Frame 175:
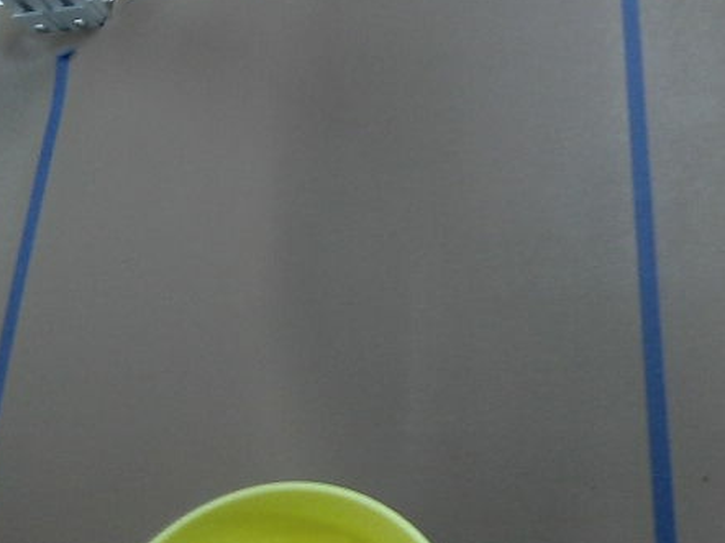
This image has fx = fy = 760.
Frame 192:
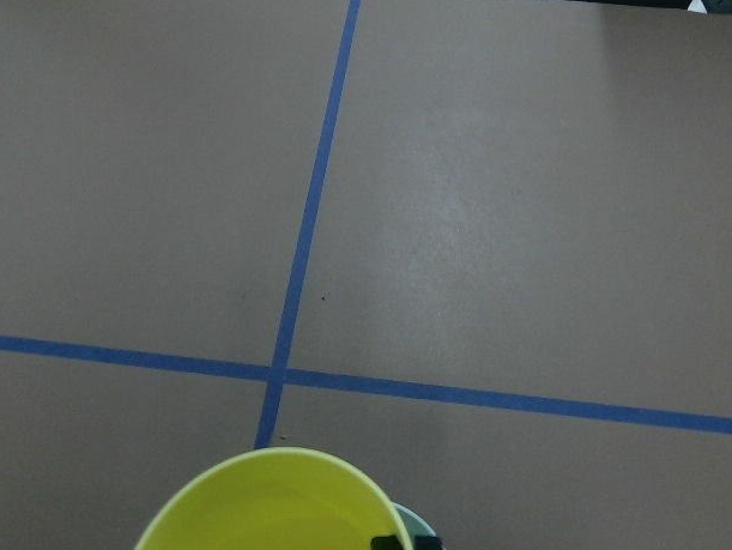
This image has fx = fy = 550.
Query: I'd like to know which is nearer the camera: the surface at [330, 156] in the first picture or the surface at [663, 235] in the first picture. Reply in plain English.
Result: Of the two, the surface at [330, 156] in the first picture and the surface at [663, 235] in the first picture, the one nearest the camera is the surface at [663, 235] in the first picture.
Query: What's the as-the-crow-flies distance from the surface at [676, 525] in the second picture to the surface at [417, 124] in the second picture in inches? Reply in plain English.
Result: The surface at [676, 525] in the second picture and the surface at [417, 124] in the second picture are 12.9in apart.
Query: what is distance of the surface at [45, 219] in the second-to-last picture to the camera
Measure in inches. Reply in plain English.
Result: The surface at [45, 219] in the second-to-last picture appears at a camera distance of 20.5in.
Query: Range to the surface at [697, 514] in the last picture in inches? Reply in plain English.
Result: From the lens, the surface at [697, 514] in the last picture is about 12.6in away.
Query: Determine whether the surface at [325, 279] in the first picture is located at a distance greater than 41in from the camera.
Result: No.
